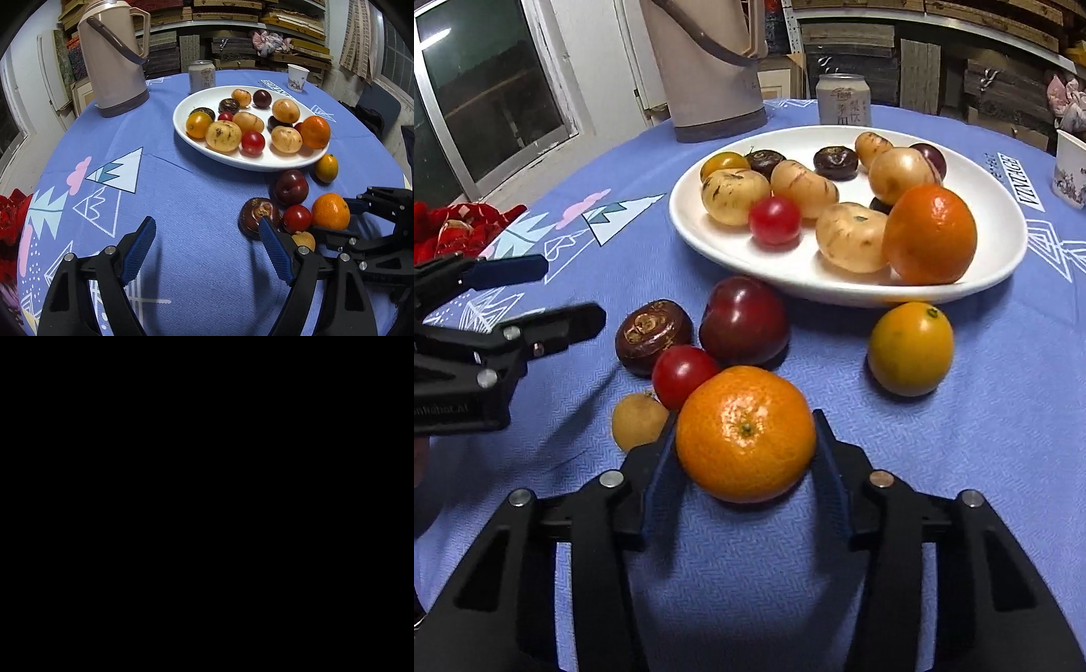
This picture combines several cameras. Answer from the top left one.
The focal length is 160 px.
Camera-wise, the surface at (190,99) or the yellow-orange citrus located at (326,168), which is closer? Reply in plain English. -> the yellow-orange citrus located at (326,168)
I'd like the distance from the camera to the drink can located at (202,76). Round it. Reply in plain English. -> About 0.32 m.
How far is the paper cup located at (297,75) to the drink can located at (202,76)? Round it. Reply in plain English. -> The distance is about 0.31 m.
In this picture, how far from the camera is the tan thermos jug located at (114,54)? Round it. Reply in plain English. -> Close to 0.23 m.
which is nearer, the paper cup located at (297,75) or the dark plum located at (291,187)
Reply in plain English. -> Closer: the dark plum
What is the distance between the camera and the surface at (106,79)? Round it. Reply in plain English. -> Somewhere near 0.27 m.
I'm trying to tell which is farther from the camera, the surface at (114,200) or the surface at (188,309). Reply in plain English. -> the surface at (114,200)
